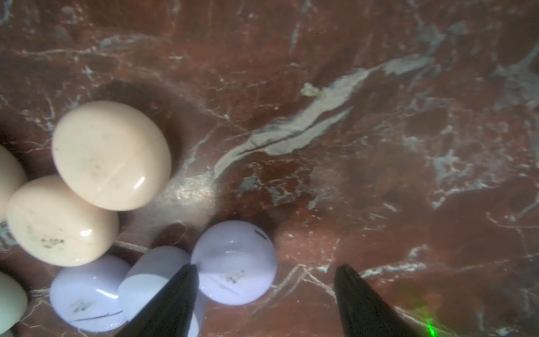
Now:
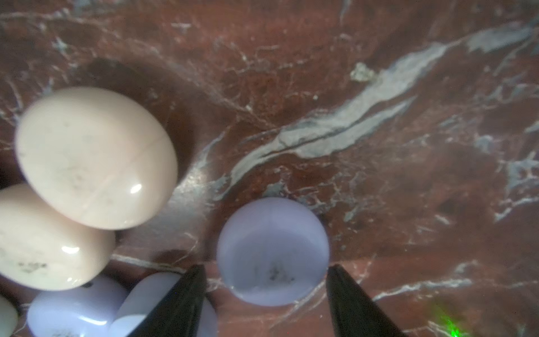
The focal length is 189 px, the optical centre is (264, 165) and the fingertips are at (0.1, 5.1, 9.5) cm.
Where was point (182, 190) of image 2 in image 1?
[174, 182]
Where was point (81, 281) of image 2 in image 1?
[91, 259]
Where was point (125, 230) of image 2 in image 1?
[128, 214]
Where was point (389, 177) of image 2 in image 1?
[341, 170]
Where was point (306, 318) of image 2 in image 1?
[284, 303]
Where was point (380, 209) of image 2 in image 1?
[337, 199]
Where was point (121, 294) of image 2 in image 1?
[125, 268]
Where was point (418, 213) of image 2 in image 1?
[369, 201]
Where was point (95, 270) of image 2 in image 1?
[103, 248]
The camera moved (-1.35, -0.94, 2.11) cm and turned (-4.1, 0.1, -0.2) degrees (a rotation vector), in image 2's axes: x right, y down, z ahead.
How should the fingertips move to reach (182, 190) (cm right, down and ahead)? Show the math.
Match in image 1: (174, 182)
Lens distortion: small
With the camera's turn undone = (174, 182) rotated by (4.1, -0.1, 0.2) degrees = (174, 168)
Disparity in y = 168 - 190 = -22 px
Pixels from centre = 168 - 165 = 3 px
Depth = (focal length * move down - pixels from centre * move ahead) / disparity = (189 * (-0.94) - 3 * 2.11) / (-22) = (-177.66 - 6.33) / (-22) = -183.99 / (-22) = 8.4 cm
Right of the camera = (x - centre x) * depth / focal length = (182 - 264) * 8.4 / 189 = -3.6 cm
Down from the camera = (y - centre y) * depth / focal length = (190 - 165) * 8.4 / 189 = 1.1 cm
Offset = (right, down, depth) - fingertips = (-3.6, 1.1, 8.4) - (0.1, 5.1, 9.5) = (-3.7, -4.0, -1.1) cm
Would the fingertips close on that exact spot? no
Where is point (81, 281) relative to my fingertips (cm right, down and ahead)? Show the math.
Match in image 1: (91, 259)
Lens distortion: small
With the camera's turn undone = (91, 259) rotated by (4.1, -0.1, 0.2) degrees = (96, 242)
Disparity in y = 242 - 281 = -39 px
Pixels from centre = 242 - 165 = 77 px
Depth = (focal length * move down - pixels from centre * move ahead) / disparity = (189 * (-0.94) - 77 * 2.11) / (-39) = (-177.66 - 162.47) / (-39) = -340.13 / (-39) = 8.7 cm
Right of the camera ≈ -8.4 cm
Down from the camera ≈ 5.0 cm
Offset = (right, down, depth) - fingertips = (-8.4, 5.0, 8.7) - (0.1, 5.1, 9.5) = (-8.5, -0.1, -0.8) cm
Would the fingertips close on that exact spot? no
